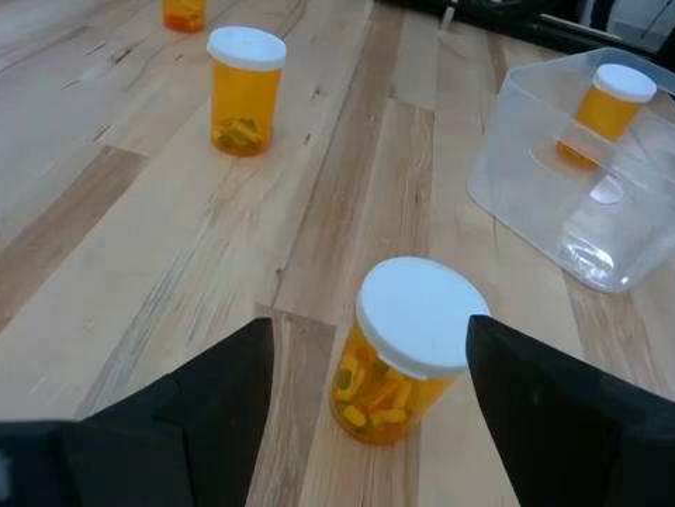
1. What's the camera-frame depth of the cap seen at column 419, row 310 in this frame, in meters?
The cap seen at column 419, row 310 sits about 0.153 meters away.
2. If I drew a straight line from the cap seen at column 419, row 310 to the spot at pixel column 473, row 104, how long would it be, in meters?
Looks like 0.350 meters.
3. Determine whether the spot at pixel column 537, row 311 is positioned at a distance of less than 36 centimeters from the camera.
yep
